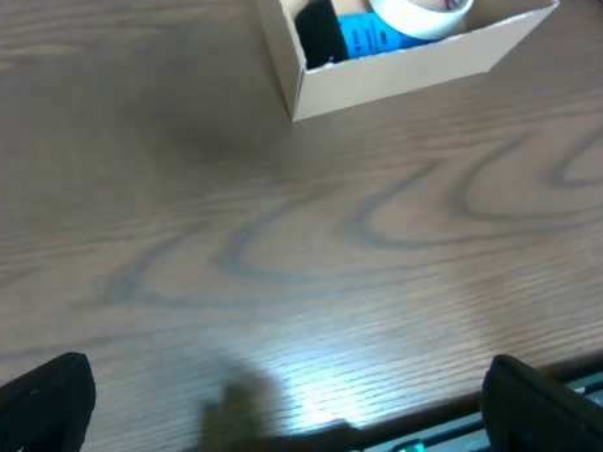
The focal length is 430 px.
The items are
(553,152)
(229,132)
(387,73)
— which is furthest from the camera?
(553,152)

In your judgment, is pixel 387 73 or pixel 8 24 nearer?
pixel 387 73

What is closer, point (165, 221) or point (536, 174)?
point (165, 221)

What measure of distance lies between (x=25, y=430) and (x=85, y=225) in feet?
1.01

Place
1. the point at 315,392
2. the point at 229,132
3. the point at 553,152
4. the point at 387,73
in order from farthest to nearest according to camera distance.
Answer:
the point at 553,152 → the point at 229,132 → the point at 315,392 → the point at 387,73

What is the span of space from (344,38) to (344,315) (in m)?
0.23

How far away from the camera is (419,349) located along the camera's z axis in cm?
35.6

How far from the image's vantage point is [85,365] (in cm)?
9.3

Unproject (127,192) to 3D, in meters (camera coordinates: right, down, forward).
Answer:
(-0.147, -0.028, 0.352)

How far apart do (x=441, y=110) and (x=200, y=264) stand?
25.2cm

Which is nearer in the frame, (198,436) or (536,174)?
(198,436)

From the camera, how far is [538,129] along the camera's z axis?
15.45 inches

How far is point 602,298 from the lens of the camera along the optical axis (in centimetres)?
37.6

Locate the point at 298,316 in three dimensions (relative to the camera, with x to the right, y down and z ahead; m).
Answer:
(-0.003, 0.075, 0.351)

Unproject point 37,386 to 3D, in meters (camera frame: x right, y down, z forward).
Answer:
(-0.048, 0.029, 0.074)

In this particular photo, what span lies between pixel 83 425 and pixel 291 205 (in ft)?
0.93

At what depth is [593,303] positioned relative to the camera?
14.73 inches

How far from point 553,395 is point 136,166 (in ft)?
1.13

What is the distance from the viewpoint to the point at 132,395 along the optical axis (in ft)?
1.09

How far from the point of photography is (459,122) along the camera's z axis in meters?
0.39

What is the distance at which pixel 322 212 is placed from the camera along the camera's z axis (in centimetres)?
36.5

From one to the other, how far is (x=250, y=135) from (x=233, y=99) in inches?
1.40

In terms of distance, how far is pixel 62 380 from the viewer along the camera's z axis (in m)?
0.08
